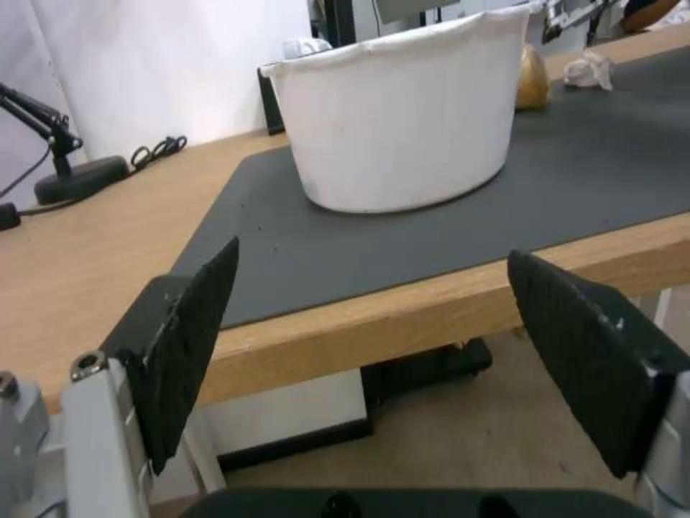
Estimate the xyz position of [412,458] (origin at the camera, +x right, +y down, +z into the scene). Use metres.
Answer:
(0.203, 0.438, 1.035)

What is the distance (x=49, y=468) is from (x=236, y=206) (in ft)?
1.043

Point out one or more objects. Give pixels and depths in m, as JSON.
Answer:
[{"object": "bowl", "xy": [402, 121], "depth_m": 0.238}]

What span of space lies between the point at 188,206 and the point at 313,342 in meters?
0.285

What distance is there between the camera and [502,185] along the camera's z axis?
289 mm

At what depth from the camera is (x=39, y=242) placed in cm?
42.0

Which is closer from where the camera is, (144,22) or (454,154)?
(454,154)

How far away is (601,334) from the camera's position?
0.083 metres

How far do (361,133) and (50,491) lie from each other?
212 mm

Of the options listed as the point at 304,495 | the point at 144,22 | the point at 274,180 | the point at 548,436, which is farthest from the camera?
the point at 548,436

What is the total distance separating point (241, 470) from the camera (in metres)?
1.108

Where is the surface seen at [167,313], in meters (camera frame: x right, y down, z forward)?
(-0.045, 0.010, 0.089)

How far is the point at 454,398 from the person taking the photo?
1160mm

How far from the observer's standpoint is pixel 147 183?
1.832 ft

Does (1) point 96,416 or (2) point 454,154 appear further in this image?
(2) point 454,154

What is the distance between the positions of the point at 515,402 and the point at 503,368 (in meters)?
0.127

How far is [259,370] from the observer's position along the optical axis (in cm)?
21.0

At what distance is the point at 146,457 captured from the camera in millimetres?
79
